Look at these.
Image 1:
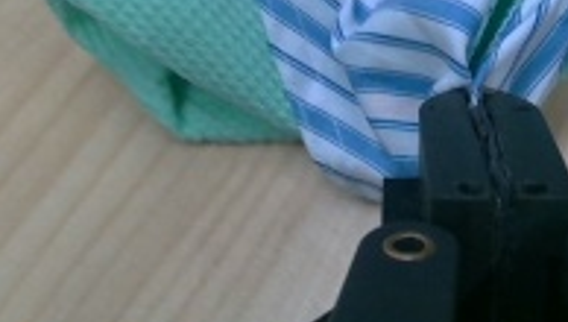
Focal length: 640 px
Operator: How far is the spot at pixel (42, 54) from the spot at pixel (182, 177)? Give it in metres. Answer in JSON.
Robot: {"result_m": 0.05}
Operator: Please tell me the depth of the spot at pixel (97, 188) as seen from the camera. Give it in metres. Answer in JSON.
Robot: {"result_m": 0.15}
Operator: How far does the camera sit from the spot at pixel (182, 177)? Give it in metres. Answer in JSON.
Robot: {"result_m": 0.15}
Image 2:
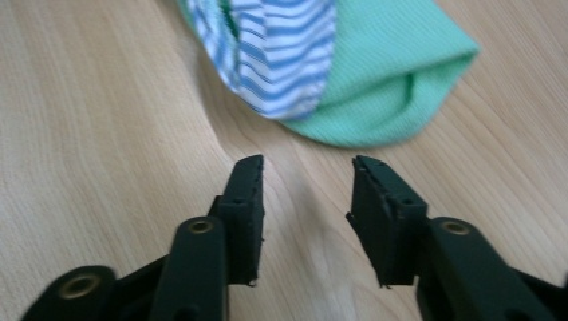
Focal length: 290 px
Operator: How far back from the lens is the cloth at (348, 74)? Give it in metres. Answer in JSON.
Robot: {"result_m": 0.14}
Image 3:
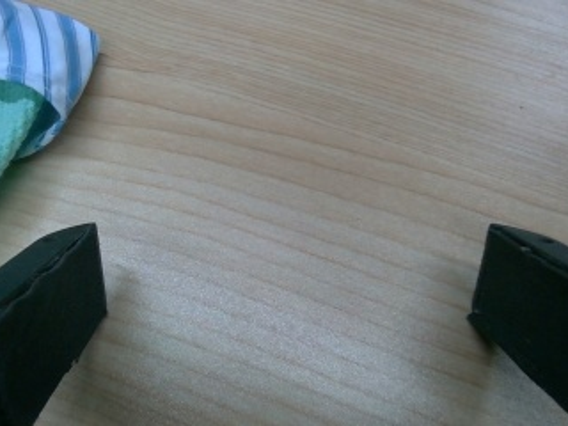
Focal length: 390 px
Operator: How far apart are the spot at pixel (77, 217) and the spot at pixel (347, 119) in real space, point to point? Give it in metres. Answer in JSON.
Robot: {"result_m": 0.09}
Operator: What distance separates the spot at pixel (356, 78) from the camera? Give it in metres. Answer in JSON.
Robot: {"result_m": 0.13}
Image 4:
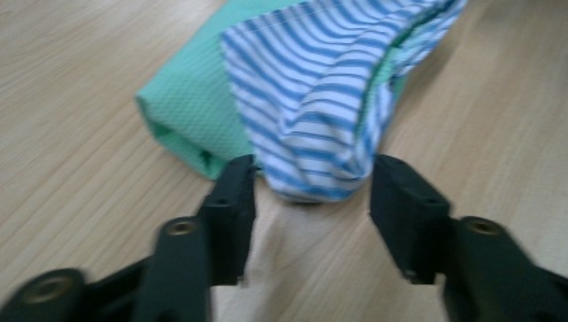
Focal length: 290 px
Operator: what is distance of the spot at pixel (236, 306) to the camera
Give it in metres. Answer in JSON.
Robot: {"result_m": 0.12}
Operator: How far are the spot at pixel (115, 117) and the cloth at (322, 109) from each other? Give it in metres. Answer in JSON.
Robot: {"result_m": 0.13}
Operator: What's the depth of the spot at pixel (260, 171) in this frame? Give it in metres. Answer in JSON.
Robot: {"result_m": 0.14}
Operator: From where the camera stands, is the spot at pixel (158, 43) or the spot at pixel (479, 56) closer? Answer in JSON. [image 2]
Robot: {"result": "spot at pixel (158, 43)"}
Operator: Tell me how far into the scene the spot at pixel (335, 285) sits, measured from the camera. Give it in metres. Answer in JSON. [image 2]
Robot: {"result_m": 0.13}
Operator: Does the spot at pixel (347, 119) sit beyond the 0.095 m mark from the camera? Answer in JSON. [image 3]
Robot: {"result": true}
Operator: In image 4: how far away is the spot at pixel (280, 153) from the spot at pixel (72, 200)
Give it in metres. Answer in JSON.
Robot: {"result_m": 0.12}
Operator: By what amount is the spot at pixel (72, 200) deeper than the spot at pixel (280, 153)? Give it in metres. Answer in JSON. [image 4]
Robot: {"result_m": 0.03}
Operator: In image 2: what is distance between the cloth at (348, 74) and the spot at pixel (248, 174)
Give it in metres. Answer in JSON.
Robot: {"result_m": 0.09}
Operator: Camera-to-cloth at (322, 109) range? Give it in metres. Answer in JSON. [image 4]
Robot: {"result_m": 0.11}
